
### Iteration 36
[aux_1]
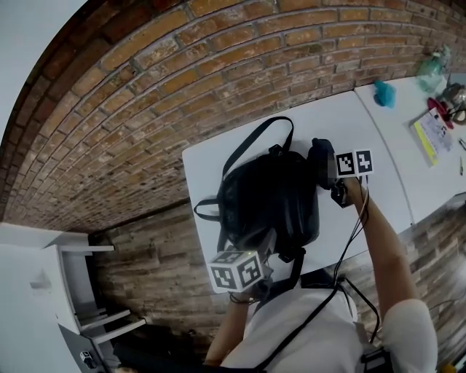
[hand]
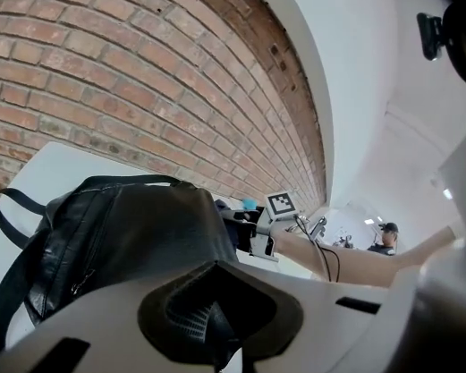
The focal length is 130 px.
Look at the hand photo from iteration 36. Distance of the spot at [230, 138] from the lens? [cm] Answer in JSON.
{"result_cm": 53.9}

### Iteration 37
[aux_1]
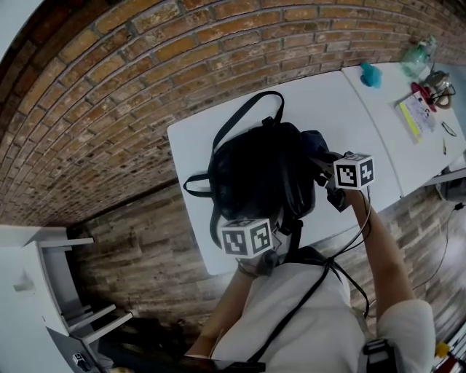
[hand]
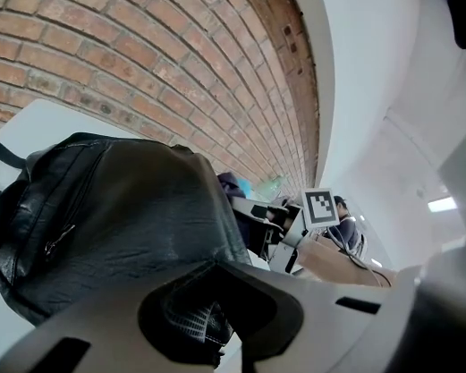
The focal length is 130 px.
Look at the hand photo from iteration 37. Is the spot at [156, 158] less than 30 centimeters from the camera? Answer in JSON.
{"result": true}
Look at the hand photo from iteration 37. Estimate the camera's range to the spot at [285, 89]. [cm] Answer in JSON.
{"result_cm": 52.8}
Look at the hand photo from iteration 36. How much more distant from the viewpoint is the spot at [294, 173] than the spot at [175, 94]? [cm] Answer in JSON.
{"result_cm": 70.5}
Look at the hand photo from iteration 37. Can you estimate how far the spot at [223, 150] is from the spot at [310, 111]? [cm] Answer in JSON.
{"result_cm": 60.0}
